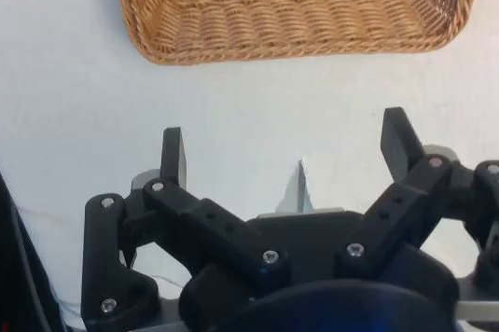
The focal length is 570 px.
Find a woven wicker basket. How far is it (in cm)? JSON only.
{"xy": [184, 19], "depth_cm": 53.9}
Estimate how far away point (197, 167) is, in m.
0.706
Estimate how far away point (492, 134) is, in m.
0.664
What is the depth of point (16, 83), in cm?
62.0
